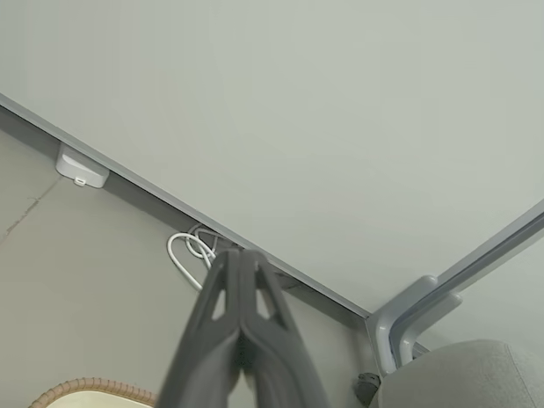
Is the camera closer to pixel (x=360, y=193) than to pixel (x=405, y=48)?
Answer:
Nope.
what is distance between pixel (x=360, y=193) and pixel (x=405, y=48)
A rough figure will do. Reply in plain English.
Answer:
Best guess: 26 centimeters.
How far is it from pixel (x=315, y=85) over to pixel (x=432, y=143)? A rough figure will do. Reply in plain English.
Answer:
My estimate is 23 centimeters.
